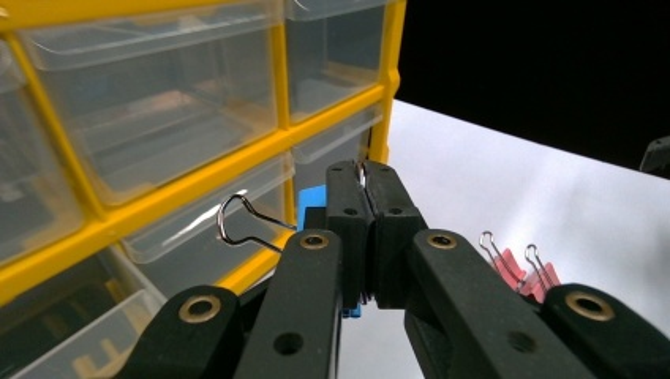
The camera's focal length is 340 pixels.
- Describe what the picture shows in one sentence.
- A black gripper holds a blue binder clip next to a yellow storage cabinet with clear plastic drawers, while pink binder clips sit on a white surface to the right.
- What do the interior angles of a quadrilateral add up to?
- The interior angles of a quadrilateral add up to 360 degrees.
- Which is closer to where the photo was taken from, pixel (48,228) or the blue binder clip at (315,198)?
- the blue binder clip at (315,198)
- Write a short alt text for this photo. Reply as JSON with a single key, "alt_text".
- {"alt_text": "Black gripper jaws holding a blue binder clip beside a yellow cabinet with clear drawers, with pink binder clips on a white surface"}
